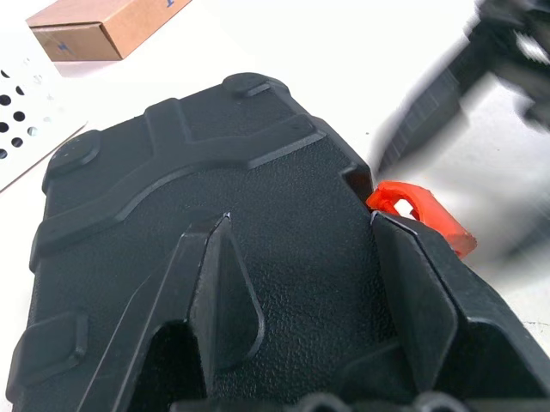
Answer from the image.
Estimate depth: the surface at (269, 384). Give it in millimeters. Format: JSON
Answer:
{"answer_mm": 83}
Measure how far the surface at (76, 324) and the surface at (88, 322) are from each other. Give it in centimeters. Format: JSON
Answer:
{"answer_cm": 0.4}
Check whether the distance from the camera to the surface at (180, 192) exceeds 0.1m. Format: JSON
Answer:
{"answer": true}
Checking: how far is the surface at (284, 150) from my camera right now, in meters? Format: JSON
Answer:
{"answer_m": 0.134}
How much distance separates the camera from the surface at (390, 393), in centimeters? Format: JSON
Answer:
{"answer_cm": 7.5}
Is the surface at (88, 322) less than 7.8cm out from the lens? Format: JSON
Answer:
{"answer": false}
